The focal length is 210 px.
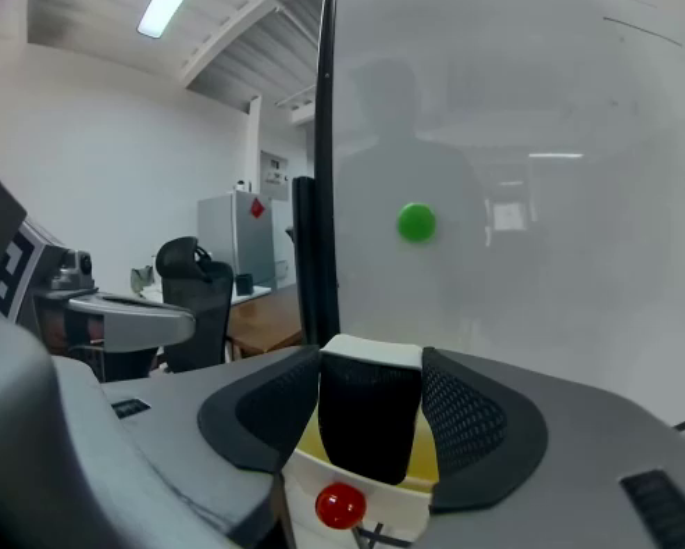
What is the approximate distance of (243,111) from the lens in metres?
2.44

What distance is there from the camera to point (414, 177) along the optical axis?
0.16m

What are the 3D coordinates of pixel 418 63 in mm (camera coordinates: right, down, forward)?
(65, -195, 128)

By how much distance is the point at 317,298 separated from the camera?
8.33 inches

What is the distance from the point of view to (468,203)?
13.9 cm

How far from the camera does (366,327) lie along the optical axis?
0.21 metres

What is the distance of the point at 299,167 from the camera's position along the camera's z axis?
3131 millimetres

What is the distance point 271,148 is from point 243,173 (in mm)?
533

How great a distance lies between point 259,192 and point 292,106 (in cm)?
155.4

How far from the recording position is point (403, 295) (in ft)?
0.59

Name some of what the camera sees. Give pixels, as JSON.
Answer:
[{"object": "red magnet", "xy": [338, 506]}, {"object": "eraser", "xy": [371, 412]}]

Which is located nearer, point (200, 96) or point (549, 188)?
point (549, 188)

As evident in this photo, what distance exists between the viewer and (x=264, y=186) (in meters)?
2.67

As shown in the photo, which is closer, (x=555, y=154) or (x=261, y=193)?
(x=555, y=154)

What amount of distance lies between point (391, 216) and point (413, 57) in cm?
16.1

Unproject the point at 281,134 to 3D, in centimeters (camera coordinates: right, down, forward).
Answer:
(-98.9, -206.9, 273.2)

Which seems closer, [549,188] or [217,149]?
[549,188]

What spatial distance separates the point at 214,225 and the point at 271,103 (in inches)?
81.46
